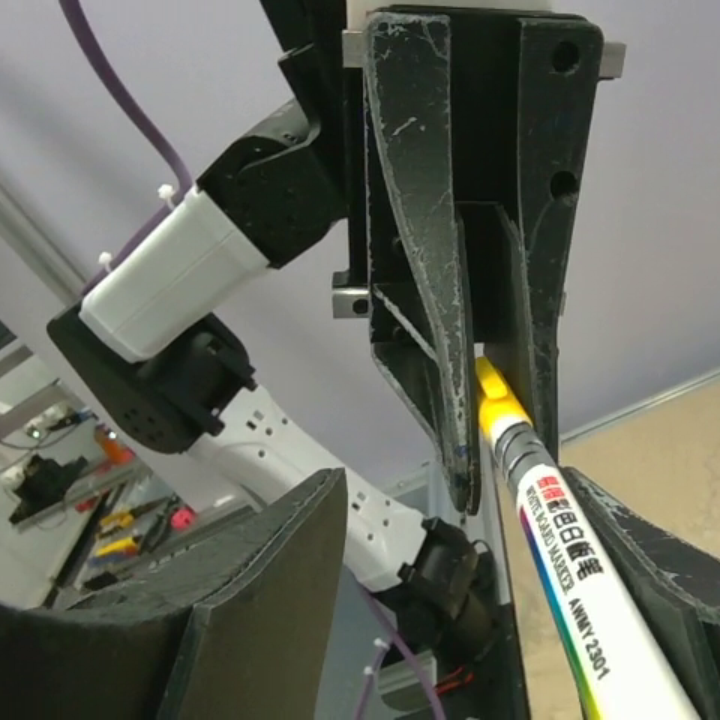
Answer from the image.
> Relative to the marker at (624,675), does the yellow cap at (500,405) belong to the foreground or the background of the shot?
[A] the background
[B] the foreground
A
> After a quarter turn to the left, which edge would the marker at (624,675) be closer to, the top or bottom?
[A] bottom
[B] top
B
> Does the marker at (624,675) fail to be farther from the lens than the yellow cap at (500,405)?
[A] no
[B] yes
B
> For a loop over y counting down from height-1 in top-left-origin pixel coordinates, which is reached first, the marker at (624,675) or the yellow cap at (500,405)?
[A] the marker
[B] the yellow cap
A
